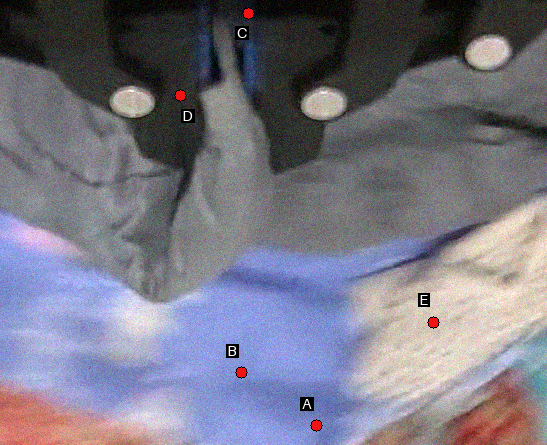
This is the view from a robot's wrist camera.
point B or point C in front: Point C.
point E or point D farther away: Point E.
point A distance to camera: 60.3 cm.
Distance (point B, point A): 12.5 cm.
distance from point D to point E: 54.4 cm.
